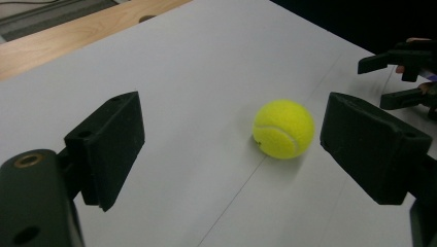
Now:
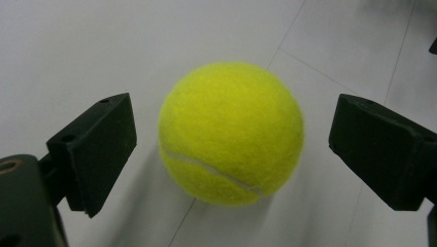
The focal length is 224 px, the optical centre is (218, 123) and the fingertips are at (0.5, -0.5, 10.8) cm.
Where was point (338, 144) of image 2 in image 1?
[328, 142]
